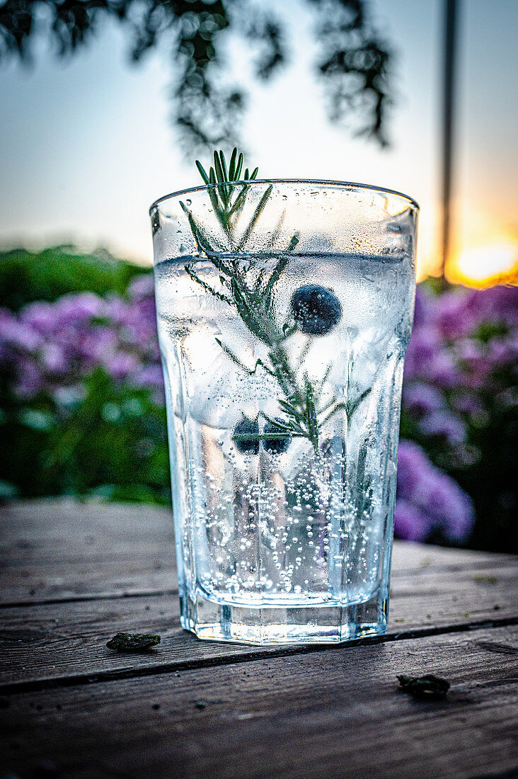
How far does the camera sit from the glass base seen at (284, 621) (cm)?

Close to 34.2 centimeters.

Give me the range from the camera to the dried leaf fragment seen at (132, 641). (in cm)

34.0 centimeters or so.

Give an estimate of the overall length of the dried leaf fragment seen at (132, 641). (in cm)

It measures roughly 1.6 centimeters.

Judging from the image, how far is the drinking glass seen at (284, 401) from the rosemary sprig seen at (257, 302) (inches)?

roughly 1.2 inches

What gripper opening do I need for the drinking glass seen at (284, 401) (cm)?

Just about 7.2 centimeters.

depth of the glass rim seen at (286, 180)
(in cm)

34.1 centimeters or so.

